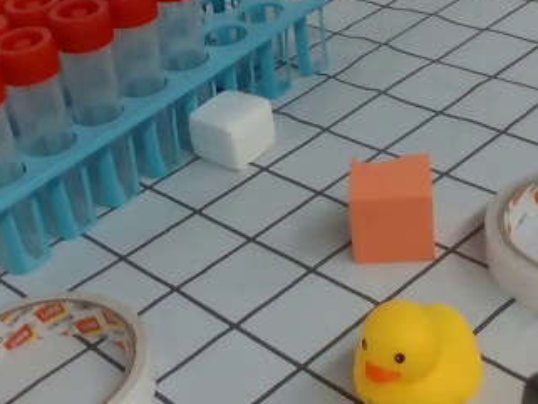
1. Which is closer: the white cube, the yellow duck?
the yellow duck
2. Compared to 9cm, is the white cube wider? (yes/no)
no
